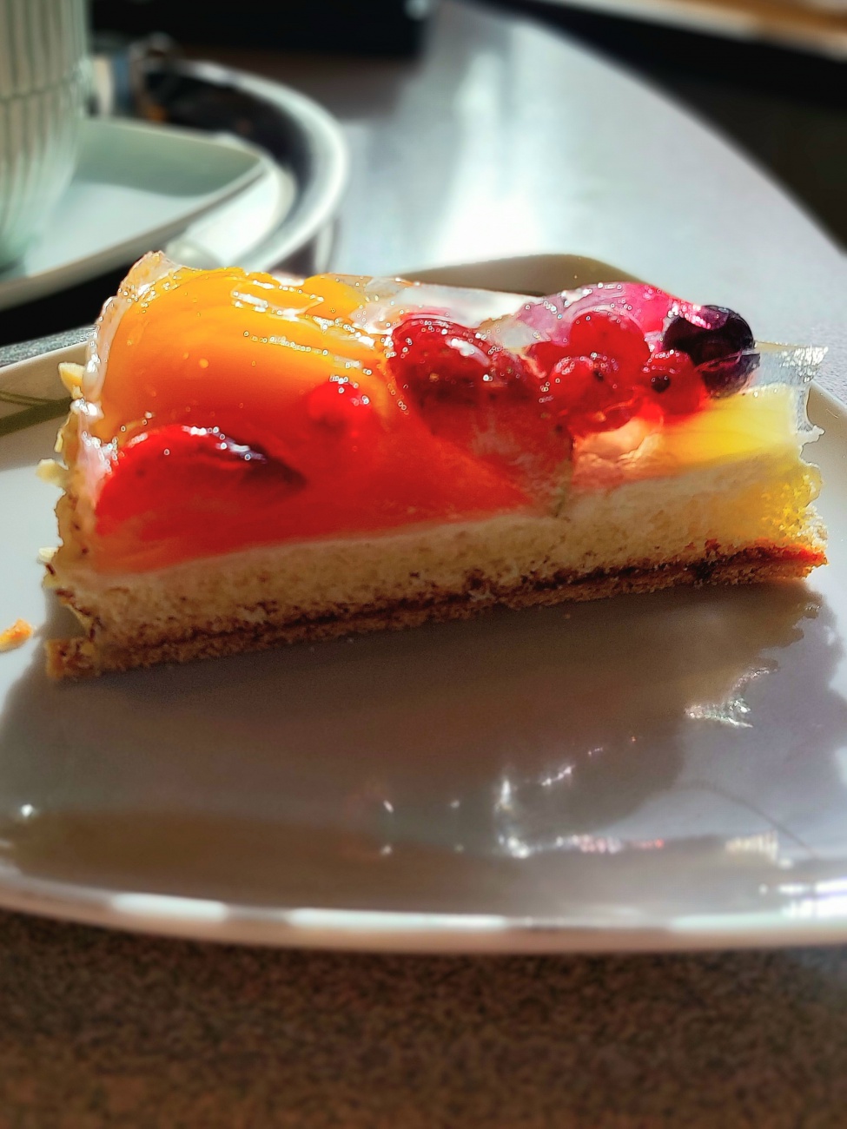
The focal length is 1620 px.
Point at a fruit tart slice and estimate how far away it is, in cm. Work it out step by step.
Pixel: (413, 458)
Endpoints: (62, 481), (813, 436)
Size in the image = √((813 − 62)² + (481 − 436)²) = 752 px
Physical size ≈ 11.9 cm
Distance from the camera = focal length × physical size ÷ size in the image = 1620 × 11.9 ÷ 752 = 25.6 cm
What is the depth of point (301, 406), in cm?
24.6
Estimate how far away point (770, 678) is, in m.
0.246
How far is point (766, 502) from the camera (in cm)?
26.8
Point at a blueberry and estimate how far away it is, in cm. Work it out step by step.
Pixel: (715, 346)
Endpoints: (678, 314), (748, 377)
Size in the image = √((748 − 678)² + (377 − 314)²) = 94 px
Physical size ≈ 1.5 cm
Distance from the camera = focal length × physical size ÷ size in the image = 1620 × 1.5 ÷ 94 = 25.9 cm
